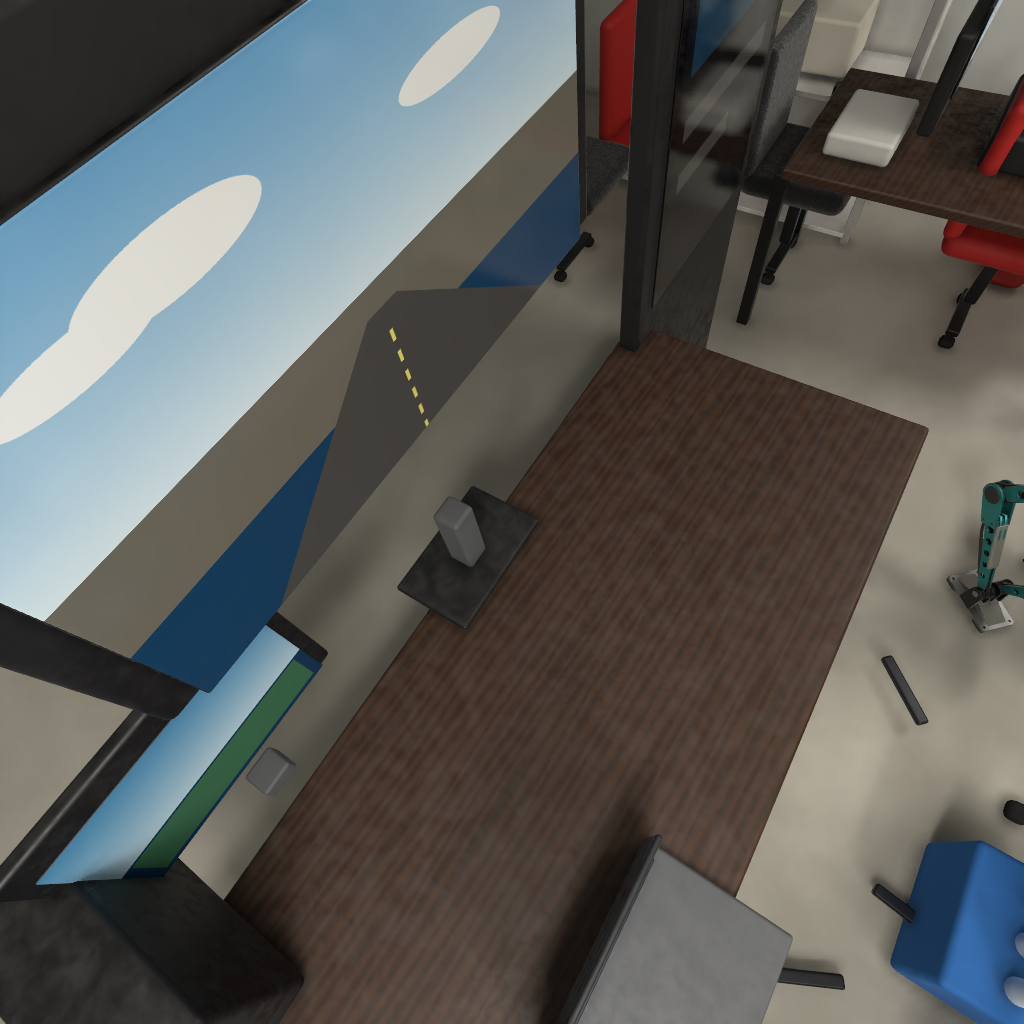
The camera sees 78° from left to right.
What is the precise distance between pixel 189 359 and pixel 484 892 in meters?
1.144

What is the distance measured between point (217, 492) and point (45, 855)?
66.1 centimetres

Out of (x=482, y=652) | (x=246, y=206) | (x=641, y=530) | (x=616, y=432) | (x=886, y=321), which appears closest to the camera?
(x=246, y=206)

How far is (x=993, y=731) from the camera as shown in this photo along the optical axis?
1953 millimetres

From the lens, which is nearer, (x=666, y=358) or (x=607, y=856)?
(x=607, y=856)

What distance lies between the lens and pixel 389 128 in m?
0.745

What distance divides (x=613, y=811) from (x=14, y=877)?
1.019 meters

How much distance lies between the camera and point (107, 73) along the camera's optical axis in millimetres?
495

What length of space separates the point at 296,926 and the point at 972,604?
7.237 feet

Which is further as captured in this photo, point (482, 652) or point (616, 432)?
point (616, 432)

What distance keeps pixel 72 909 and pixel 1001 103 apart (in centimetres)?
344.6

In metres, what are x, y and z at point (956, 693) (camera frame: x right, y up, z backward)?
(1.435, -0.586, -2.017)

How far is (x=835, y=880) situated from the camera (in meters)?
1.814

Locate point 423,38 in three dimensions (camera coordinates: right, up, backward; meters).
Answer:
(-0.103, 0.554, -0.730)

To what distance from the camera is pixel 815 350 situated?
274.6 centimetres

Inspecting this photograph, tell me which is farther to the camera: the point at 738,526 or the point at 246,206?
the point at 738,526

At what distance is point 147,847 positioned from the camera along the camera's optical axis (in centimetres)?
113.6

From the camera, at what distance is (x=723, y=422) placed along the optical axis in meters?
1.738

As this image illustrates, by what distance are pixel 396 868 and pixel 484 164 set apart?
1.326 metres

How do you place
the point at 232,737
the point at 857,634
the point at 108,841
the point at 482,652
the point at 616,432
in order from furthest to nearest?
the point at 857,634 → the point at 616,432 → the point at 482,652 → the point at 232,737 → the point at 108,841

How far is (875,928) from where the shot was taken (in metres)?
1.750

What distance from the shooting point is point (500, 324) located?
1.177 metres

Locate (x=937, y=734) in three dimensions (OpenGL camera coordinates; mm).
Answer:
(1339, -700, -1966)
